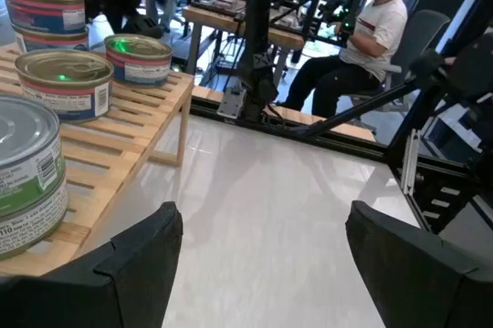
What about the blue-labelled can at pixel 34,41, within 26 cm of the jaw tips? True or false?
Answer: false
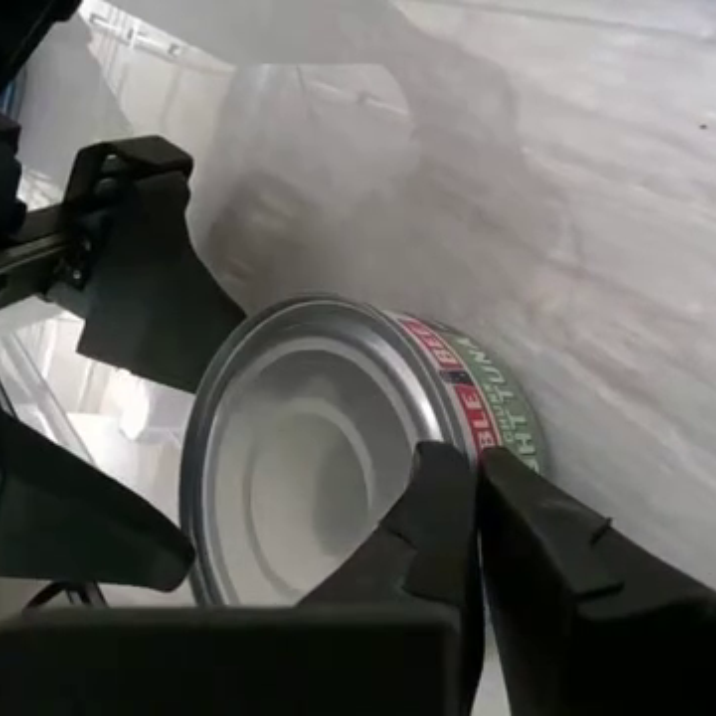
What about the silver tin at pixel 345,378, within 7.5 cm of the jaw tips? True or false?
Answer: true
